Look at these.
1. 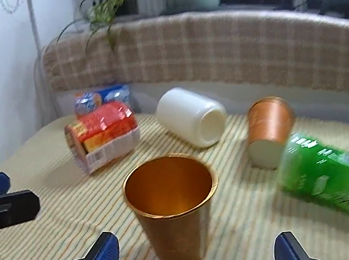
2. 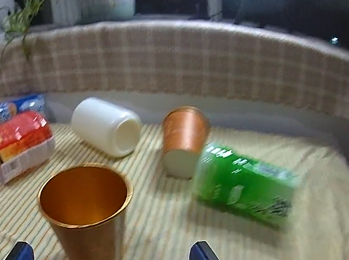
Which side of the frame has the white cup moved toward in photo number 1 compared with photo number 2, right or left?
right
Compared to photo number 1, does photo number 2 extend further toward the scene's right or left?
right
